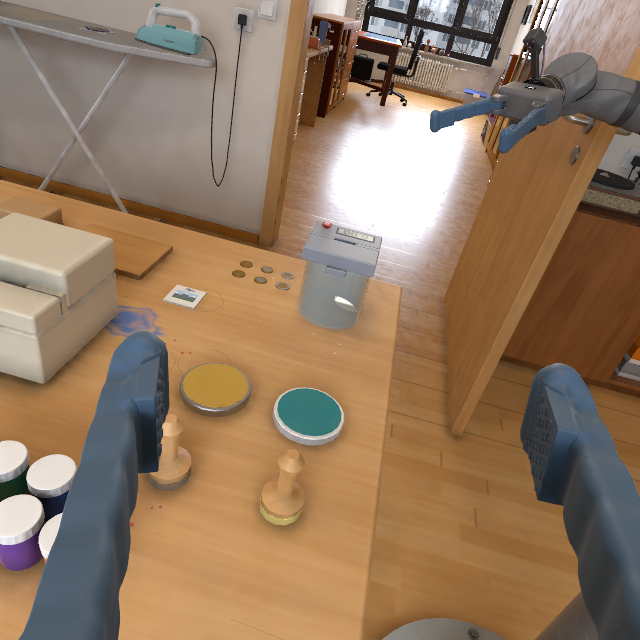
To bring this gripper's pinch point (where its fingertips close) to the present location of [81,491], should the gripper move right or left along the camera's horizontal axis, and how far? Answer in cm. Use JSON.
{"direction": "left", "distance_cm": 5.8}

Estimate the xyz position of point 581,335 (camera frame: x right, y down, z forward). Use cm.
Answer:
(107.0, 6.3, 200.4)

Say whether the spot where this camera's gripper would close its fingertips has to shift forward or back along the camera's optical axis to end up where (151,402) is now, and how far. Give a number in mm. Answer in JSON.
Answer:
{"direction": "back", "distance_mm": 41}

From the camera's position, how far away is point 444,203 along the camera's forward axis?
3.851m

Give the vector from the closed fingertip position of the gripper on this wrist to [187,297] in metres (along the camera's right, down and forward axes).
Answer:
(-0.217, -0.059, 0.590)

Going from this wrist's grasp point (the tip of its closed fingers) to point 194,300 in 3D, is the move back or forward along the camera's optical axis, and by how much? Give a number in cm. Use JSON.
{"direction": "forward", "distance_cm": 58.7}

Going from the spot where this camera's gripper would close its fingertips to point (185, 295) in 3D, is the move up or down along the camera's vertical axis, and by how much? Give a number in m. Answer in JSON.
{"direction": "up", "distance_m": 0.062}

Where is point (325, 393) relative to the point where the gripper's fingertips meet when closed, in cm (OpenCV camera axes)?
(-0.3, 7.1, 45.6)

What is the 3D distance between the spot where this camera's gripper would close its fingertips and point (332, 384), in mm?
496

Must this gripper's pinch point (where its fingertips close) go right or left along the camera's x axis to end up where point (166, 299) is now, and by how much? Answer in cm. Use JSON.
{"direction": "left", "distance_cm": 24.5}

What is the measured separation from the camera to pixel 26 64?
2395 millimetres

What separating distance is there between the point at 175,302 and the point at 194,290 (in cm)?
4.7

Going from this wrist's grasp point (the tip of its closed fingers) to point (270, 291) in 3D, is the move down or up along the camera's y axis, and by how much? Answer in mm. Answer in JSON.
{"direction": "up", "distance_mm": 72}

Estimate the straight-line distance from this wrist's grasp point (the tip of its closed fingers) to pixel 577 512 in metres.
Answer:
0.080

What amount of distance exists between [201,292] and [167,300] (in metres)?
0.058

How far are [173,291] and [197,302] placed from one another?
46mm

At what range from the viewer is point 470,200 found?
4046 millimetres

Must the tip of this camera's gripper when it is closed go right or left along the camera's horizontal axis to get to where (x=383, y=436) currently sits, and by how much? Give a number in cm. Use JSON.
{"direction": "right", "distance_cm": 6.9}

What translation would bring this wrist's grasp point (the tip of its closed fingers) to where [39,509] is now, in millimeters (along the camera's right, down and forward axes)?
(-236, 129, 220)

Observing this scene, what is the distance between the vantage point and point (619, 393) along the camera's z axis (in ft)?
7.030
